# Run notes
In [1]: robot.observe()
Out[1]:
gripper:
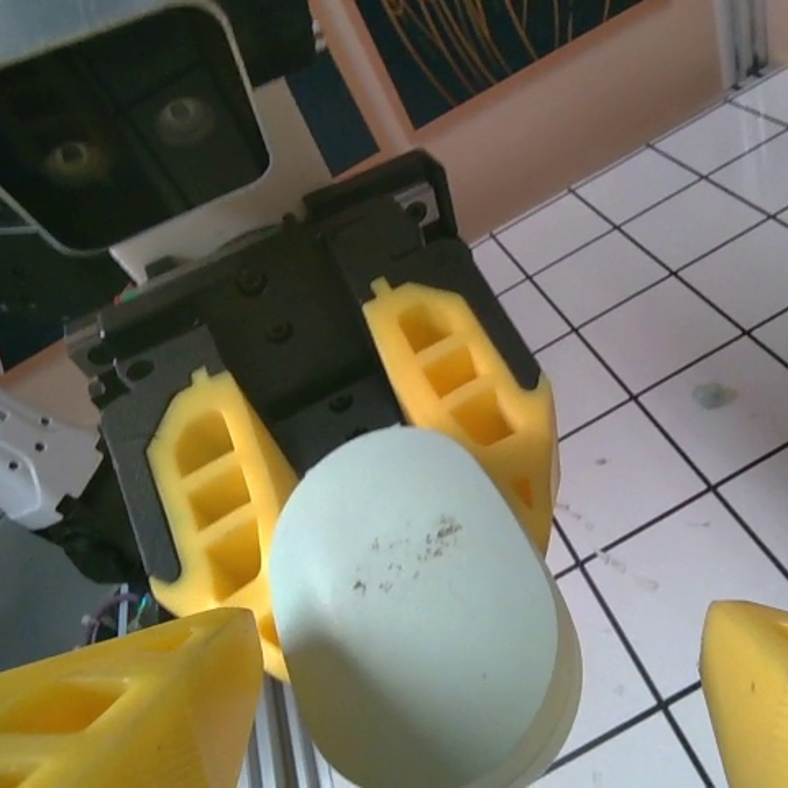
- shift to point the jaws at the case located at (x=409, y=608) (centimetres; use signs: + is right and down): -1.0, -0.7
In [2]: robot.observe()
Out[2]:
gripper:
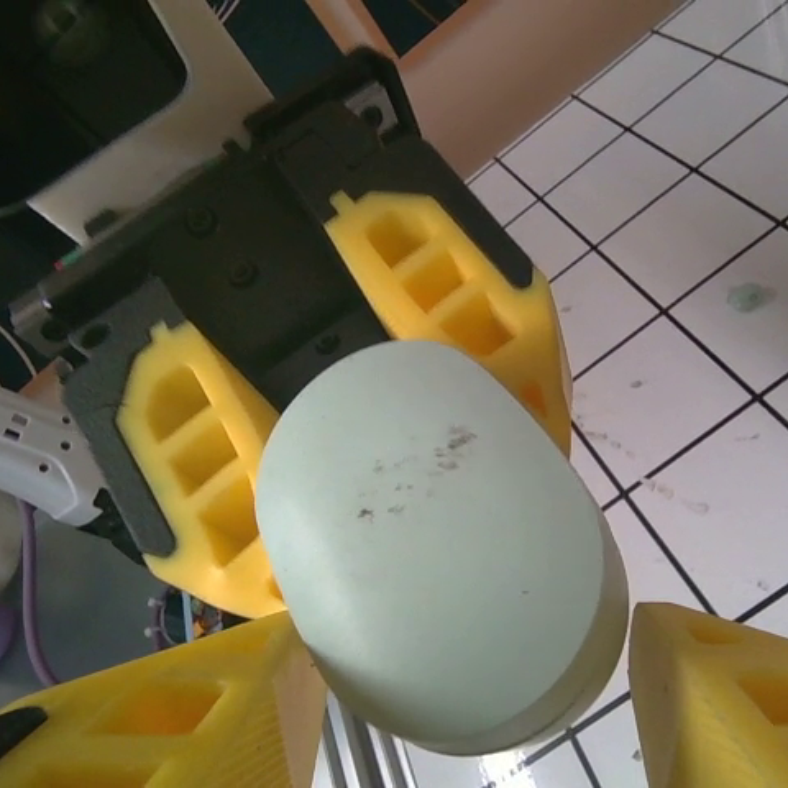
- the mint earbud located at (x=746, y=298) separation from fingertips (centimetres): 40.3
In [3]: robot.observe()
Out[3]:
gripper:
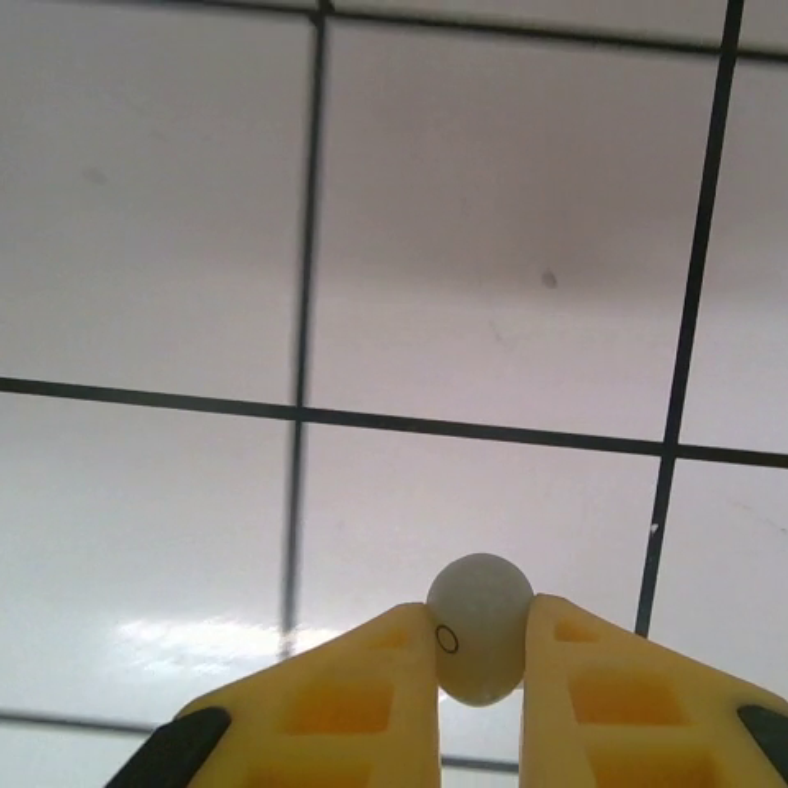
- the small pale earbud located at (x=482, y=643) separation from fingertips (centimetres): 0.9
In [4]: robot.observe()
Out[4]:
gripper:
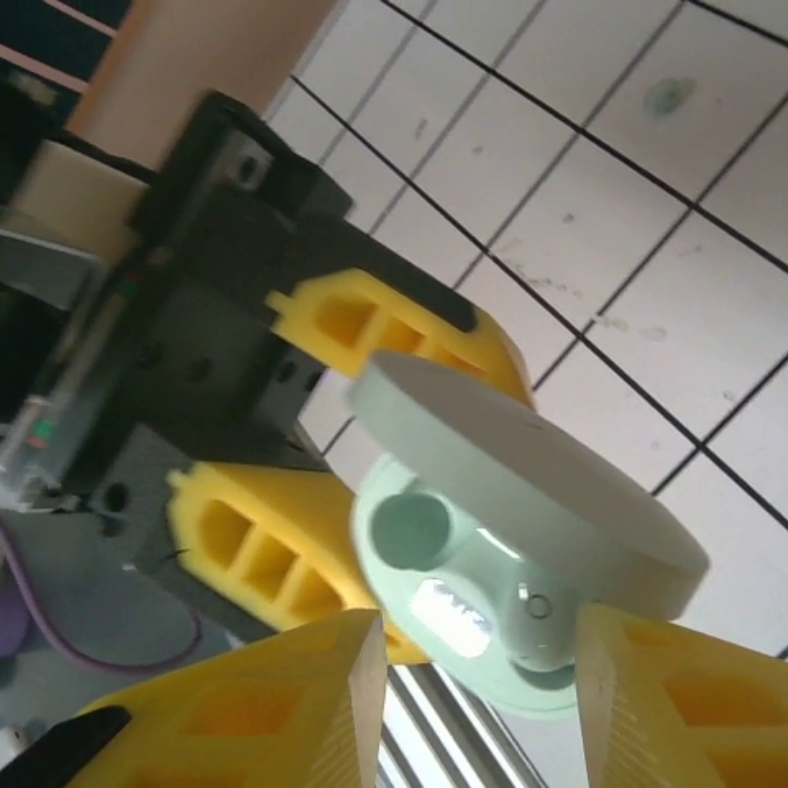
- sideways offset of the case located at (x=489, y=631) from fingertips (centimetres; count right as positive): +0.2
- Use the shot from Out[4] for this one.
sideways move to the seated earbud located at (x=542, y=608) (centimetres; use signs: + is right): +1.1
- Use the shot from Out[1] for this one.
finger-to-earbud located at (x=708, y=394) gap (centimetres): 42.0
